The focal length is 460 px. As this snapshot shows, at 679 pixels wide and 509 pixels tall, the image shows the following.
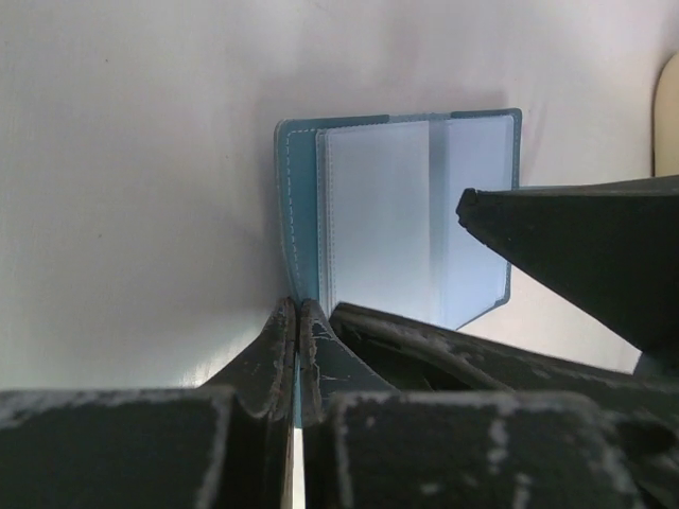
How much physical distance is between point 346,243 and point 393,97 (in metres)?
0.061

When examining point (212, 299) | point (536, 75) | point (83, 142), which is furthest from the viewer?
point (536, 75)

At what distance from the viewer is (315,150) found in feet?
0.486

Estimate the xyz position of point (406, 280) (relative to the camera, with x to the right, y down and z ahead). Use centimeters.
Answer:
(2.7, 1.1, 19.2)

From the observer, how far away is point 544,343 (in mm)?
320

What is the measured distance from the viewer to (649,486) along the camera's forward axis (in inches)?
2.66

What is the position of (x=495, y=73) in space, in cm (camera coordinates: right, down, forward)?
(7.5, -8.8, 22.7)

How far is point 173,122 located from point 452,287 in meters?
0.145

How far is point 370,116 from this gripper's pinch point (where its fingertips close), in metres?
0.074

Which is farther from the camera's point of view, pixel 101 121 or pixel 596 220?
pixel 596 220

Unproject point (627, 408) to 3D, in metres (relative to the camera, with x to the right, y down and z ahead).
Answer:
(0.045, 0.024, 0.074)

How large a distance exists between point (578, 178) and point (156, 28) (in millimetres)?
290

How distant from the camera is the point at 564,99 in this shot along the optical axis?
28.5 cm

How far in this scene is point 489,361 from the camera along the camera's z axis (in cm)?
9.3

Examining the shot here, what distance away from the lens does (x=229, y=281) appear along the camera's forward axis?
138 mm

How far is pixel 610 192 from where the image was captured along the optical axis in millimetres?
141

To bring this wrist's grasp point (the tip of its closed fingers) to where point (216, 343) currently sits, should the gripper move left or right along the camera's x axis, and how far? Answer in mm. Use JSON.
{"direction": "left", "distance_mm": 24}

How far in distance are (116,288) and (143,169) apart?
0.032 meters

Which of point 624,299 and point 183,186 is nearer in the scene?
point 183,186

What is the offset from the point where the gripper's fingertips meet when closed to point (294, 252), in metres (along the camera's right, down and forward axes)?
(-0.001, -0.019, 0.000)

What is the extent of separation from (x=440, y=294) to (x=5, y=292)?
16.6 centimetres

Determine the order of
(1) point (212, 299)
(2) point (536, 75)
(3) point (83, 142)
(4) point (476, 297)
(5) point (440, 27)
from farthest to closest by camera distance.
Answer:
(2) point (536, 75), (4) point (476, 297), (5) point (440, 27), (1) point (212, 299), (3) point (83, 142)

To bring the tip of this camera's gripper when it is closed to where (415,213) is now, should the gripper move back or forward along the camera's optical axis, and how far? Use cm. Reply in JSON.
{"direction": "forward", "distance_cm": 4.0}

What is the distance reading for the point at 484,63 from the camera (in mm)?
219

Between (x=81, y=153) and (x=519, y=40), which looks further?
(x=519, y=40)

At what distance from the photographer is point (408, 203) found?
7.29 inches

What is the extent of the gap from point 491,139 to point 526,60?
2.35 inches
